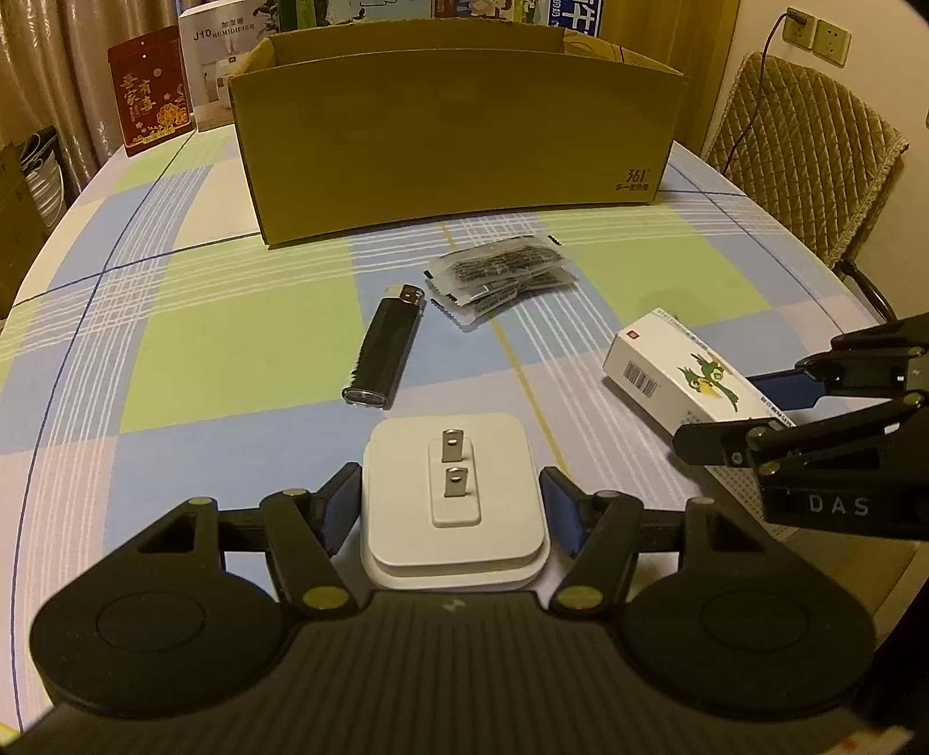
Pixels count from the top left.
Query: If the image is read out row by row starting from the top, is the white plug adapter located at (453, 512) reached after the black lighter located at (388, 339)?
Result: Yes
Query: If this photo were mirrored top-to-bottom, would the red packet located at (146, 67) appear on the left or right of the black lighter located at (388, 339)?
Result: Left
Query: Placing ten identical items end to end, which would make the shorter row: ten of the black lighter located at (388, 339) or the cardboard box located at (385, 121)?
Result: The black lighter
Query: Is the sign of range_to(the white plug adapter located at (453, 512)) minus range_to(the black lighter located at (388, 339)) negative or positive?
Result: Negative
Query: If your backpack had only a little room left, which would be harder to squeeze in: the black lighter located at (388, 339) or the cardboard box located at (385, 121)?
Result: The cardboard box
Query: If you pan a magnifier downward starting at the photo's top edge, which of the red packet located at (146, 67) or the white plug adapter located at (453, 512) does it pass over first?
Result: The red packet
